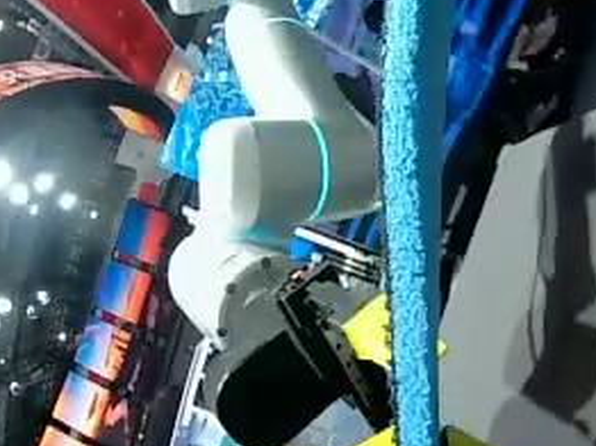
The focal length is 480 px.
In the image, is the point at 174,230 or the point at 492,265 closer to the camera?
the point at 492,265

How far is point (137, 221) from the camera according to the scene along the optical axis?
21.375 ft

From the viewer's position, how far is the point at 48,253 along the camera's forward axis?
19.547 feet

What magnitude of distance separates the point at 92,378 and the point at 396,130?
22.957ft

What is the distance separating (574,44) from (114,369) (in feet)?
20.93

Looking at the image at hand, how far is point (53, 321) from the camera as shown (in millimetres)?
6126

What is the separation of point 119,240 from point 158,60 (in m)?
2.47

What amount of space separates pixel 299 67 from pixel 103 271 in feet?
21.37

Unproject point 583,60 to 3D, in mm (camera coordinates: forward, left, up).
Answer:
(2315, -1575, 987)

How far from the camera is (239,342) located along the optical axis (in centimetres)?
28.9

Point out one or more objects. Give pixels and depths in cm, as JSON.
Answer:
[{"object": "insole", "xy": [415, 119], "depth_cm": 6.4}]

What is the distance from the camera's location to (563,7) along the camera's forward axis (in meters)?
2.88

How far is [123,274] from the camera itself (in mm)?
6370

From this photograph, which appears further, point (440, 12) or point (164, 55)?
point (164, 55)

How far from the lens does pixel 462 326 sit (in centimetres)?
77.2

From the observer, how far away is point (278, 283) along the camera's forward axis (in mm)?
356

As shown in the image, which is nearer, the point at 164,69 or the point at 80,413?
the point at 80,413

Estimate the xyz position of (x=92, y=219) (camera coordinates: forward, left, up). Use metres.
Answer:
(6.453, 2.982, 0.087)
